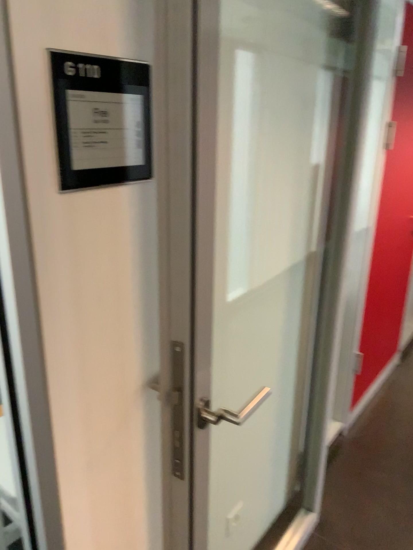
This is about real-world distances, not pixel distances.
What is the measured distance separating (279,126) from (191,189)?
0.59 metres

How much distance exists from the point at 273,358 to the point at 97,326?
2.63 feet

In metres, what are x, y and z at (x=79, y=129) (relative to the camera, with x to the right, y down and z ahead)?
(-0.20, -0.23, 0.75)

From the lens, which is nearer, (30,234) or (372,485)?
(30,234)

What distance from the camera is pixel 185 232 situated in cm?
81

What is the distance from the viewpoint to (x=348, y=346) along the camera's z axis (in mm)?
2252

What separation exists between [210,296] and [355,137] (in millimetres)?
722

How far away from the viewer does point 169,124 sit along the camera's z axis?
0.78 m

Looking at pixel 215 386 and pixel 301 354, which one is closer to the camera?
pixel 215 386

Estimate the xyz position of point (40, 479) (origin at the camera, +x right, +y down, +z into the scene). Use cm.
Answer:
(-31, 40, 87)

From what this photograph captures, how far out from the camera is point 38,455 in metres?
0.86

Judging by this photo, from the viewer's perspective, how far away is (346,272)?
1.99 metres

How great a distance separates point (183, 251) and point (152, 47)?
0.37 metres

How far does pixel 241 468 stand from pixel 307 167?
99 cm

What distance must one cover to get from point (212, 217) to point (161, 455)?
0.63 meters

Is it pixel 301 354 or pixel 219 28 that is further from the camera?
pixel 301 354

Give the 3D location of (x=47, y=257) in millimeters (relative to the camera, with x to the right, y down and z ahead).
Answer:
(-263, -19, 763)

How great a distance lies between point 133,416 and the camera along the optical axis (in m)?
0.99

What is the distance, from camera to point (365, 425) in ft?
8.36

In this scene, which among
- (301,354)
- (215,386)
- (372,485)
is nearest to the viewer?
(215,386)

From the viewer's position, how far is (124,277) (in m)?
0.91

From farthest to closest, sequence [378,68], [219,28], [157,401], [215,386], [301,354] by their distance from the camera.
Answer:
[301,354] → [378,68] → [215,386] → [157,401] → [219,28]

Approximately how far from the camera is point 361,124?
1.40 meters
